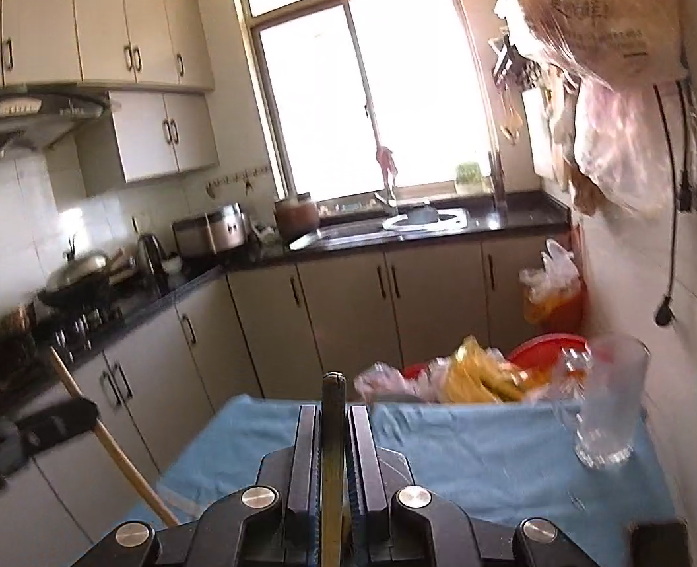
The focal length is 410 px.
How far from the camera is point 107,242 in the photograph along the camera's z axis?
170.8 cm

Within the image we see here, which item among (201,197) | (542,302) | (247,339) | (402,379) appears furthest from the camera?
(201,197)

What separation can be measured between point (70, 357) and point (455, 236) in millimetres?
1330

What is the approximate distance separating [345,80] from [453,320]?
1.34m

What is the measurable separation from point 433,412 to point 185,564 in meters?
0.58

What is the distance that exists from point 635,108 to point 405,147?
5.142 ft

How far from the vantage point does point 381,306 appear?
1.59m

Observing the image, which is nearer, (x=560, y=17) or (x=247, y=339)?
(x=560, y=17)

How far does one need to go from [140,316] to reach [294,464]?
1.36 m

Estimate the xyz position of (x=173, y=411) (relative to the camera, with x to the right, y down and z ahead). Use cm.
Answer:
(-64.3, 46.6, 134.4)

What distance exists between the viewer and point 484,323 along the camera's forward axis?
148.2 cm

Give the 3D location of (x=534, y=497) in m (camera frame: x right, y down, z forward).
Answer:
(0.220, 0.243, 0.387)

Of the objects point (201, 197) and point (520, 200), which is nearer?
point (520, 200)

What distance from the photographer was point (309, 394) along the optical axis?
1852 mm

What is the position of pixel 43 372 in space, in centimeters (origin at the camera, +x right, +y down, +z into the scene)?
(-87.9, 24.2, 90.9)

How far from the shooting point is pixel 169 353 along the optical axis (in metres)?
1.37

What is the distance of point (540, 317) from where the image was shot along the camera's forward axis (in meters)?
1.18

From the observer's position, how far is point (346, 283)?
159.9 cm

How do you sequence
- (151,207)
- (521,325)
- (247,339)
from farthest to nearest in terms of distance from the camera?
(151,207) > (247,339) > (521,325)

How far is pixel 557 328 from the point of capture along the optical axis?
1.19 meters

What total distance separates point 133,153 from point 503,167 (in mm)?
1655

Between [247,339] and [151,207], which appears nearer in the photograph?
[247,339]

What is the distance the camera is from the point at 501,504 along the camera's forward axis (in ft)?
1.29
